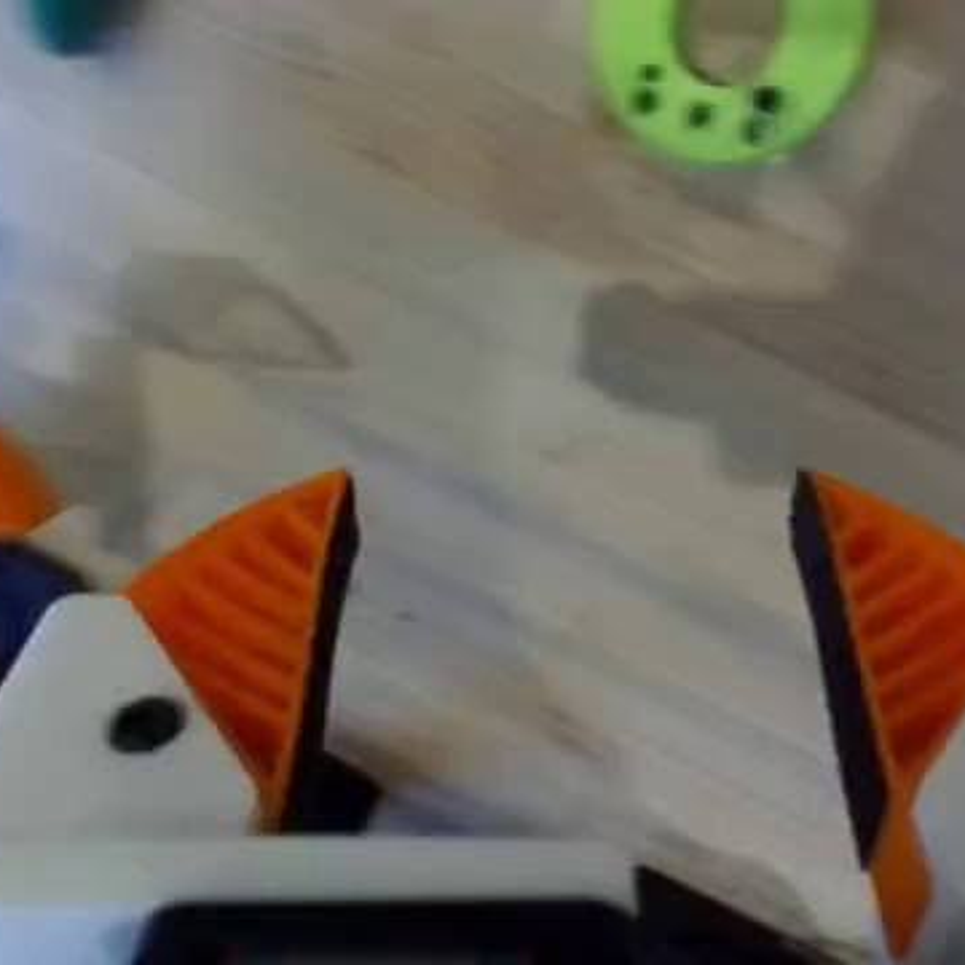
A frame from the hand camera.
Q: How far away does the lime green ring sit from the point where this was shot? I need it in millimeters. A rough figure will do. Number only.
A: 306
